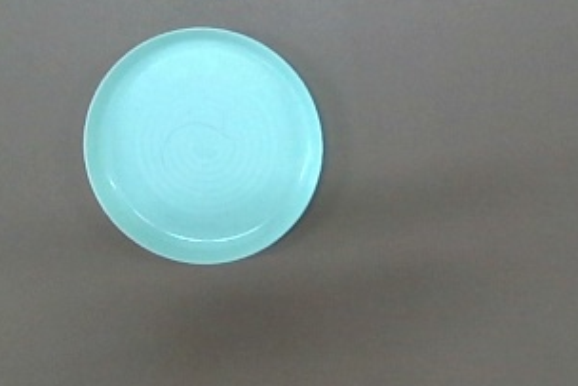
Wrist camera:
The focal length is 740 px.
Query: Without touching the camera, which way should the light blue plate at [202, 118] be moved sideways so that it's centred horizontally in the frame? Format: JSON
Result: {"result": "right"}
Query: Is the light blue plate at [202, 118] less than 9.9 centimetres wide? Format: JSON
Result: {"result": false}
